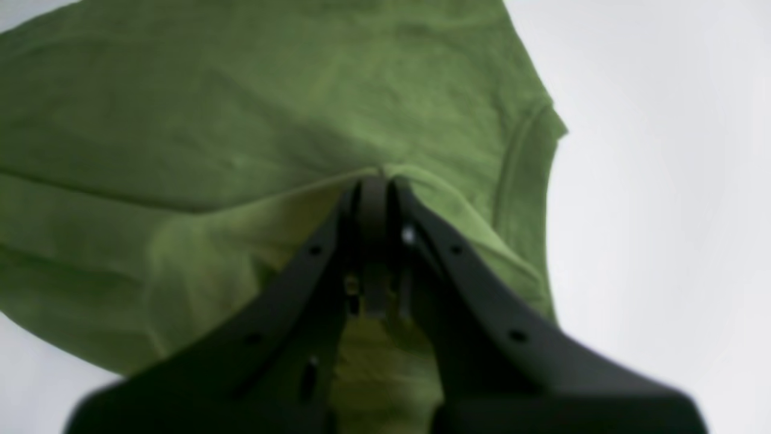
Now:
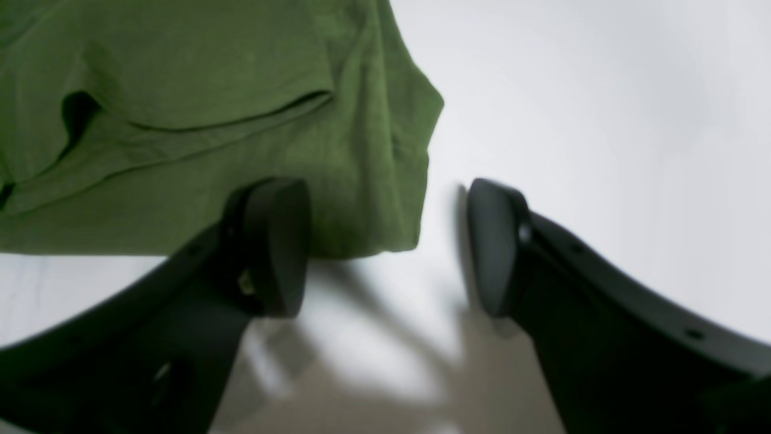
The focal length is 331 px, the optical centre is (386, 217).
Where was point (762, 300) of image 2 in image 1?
out of view
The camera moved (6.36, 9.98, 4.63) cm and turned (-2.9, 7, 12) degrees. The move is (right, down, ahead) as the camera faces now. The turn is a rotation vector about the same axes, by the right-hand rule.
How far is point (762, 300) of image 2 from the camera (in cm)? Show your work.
Match in image 1: out of view, so can't triangulate
Depth ≈ 13.0 cm
